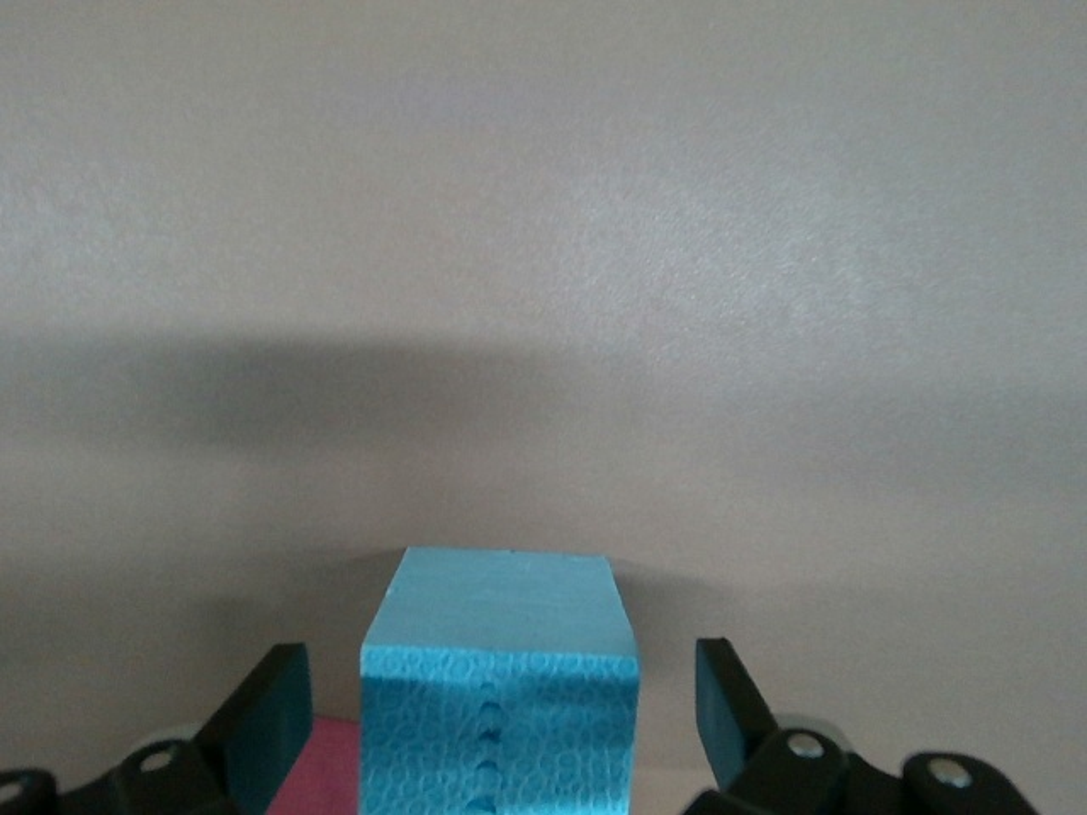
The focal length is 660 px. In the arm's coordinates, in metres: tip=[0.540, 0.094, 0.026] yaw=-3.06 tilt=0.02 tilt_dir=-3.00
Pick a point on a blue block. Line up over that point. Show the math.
Blue block: pixel (500, 654)
Going straight down, the gripper lands at: (504, 649)
Error right in the picture ~ 0.001 m
Error up in the picture ~ 0.012 m
Picture right, in the arm's axes = (cos(yaw), sin(yaw)) = (cos(-3.06), sin(-3.06)) = (-0.997, -0.082)
Picture up, in the arm's axes = (-sin(yaw), cos(yaw)) = (0.082, -0.997)
Move = error right * picture right + error up * picture up = 0.001 * (-0.997, -0.082) + 0.012 * (0.082, -0.997) = (0.000, -0.012) m
Goal = tip + move = (0.540, 0.094) + (0.000, -0.012) = (0.540, 0.082) m
Length of the move = sqrt(0.000**2 + (-0.012)**2) = 0.012 m
Lined up to begin with (within 0.02 m)? 0.012 < 0.02, so yes
